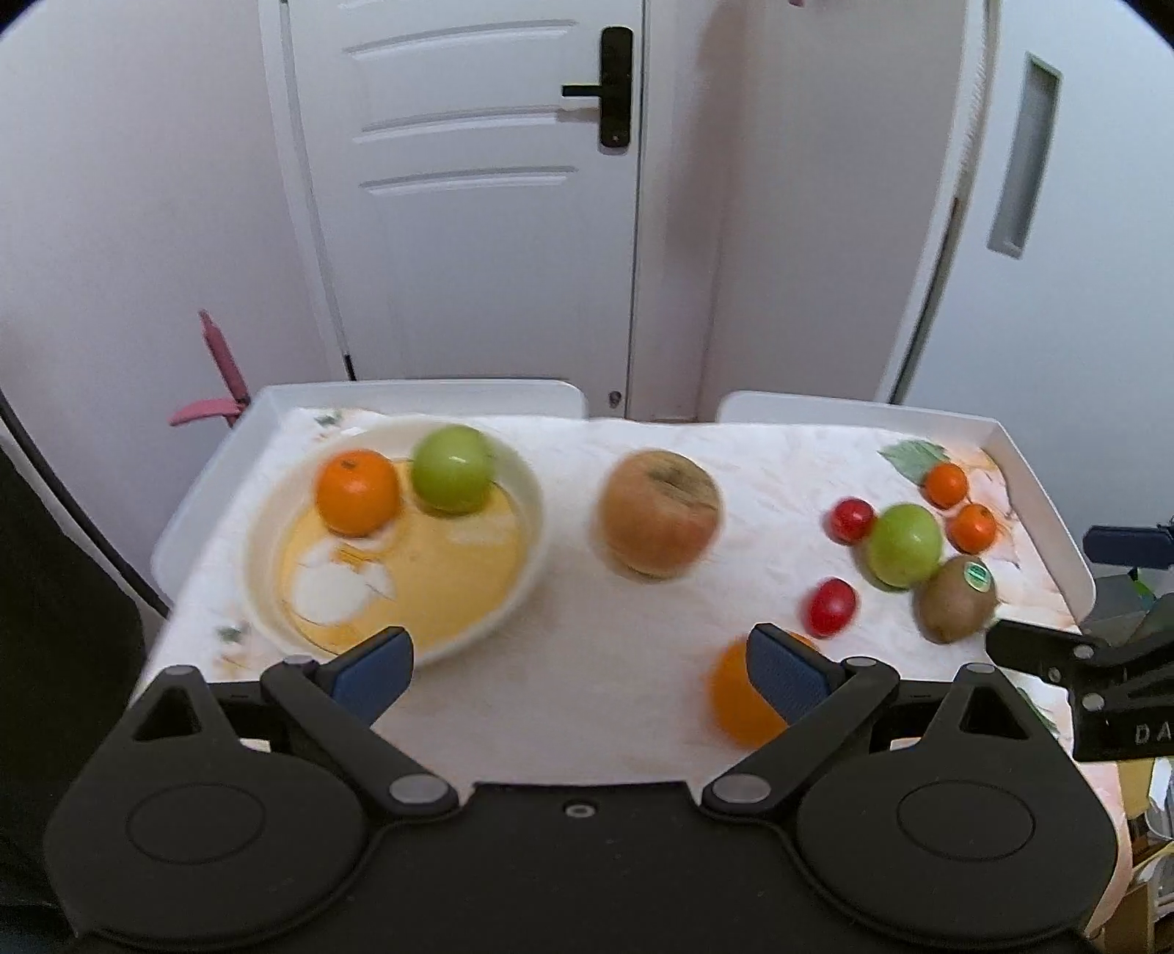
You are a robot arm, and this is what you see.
**Can you confirm whether the green apple @ [454, 459] is narrower than 0.03 meters?**
nope

**Looking at the green apple @ [454, 459], would the black lever handle @ [613, 91] have to come closer to the camera or go farther from it to end up there?**
closer

**which direction does the kiwi @ [955, 601] have to move sideways to be centered in the pic?**
left

**To get to the green apple @ [454, 459] in this view, which way must the kiwi @ [955, 601] slide, left or right?**
left

**Would a person carrying the black lever handle @ [613, 91] over to the kiwi @ [955, 601] have to move it toward the right or the left side of the photo?**
right

**Does sliding the kiwi @ [955, 601] across to the black lever handle @ [613, 91] bring it closer to the camera or take it farther from the camera?**
farther

